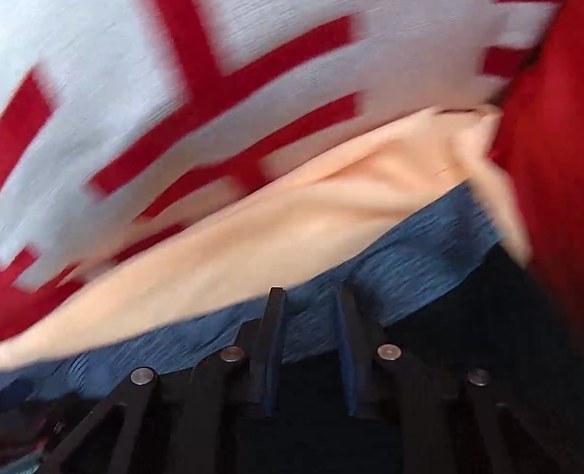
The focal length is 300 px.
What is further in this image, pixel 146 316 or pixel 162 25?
pixel 146 316

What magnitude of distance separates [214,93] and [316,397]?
0.354 feet

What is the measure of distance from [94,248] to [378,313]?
0.137m

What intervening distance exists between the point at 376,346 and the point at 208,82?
9.1 cm

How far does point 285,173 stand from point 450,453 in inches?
4.78

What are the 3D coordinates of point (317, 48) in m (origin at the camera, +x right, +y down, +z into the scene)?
(0.007, -0.058, 0.079)

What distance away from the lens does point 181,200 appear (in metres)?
0.124

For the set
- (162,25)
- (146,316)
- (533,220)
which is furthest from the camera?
(146,316)

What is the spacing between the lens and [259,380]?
0.241 feet

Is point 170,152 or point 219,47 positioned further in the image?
point 170,152

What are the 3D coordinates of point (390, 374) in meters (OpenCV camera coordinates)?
(0.025, 0.036, 0.069)

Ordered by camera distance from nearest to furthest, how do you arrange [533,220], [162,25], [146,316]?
[162,25] < [533,220] < [146,316]

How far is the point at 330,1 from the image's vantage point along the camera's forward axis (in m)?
0.066

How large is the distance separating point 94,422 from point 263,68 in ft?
0.356

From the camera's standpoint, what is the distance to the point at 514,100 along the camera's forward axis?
0.100 metres

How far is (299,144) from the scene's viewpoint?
117 mm

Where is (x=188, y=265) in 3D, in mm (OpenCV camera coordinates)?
(-50, 14, 140)

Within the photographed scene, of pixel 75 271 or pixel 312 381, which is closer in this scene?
pixel 312 381

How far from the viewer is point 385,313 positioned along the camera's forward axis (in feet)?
0.341

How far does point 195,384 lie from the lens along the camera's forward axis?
0.067 metres

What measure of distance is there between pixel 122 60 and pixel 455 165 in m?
0.138

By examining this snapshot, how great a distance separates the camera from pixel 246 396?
69mm

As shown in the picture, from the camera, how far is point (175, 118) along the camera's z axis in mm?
85
